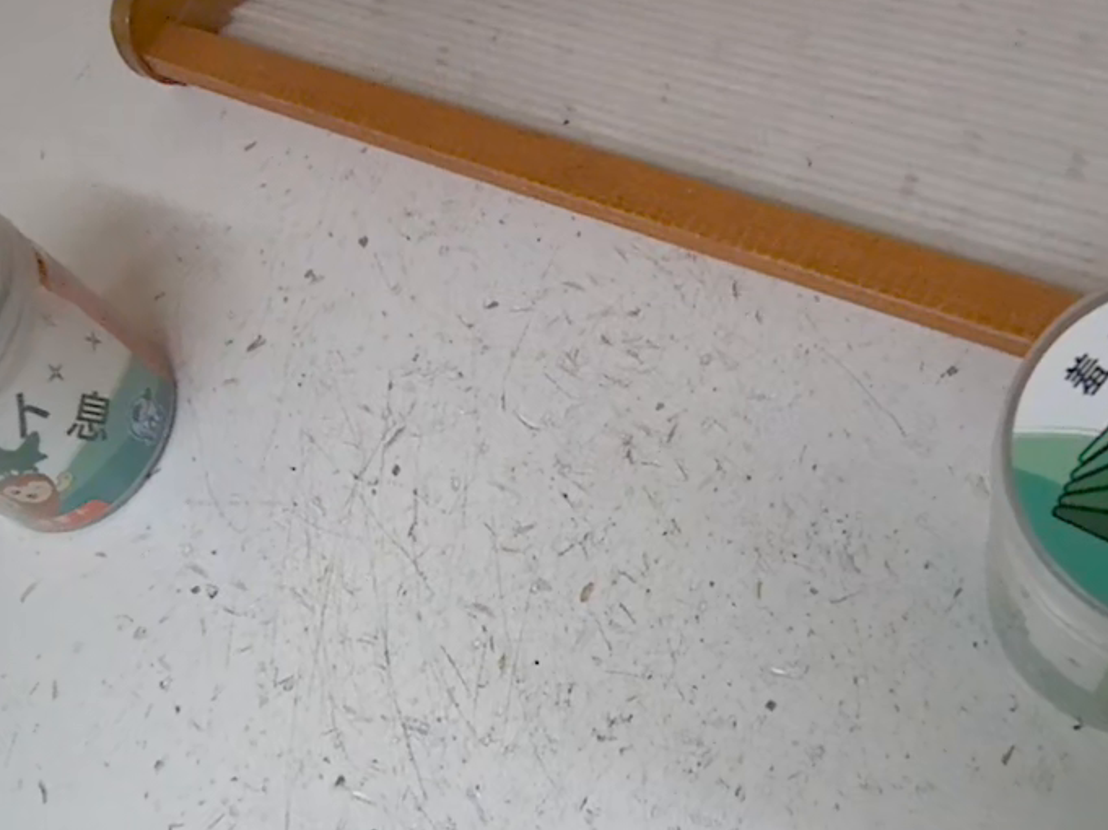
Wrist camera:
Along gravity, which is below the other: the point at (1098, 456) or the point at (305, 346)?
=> point at (305, 346)
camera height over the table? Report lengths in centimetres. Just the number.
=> 31.8
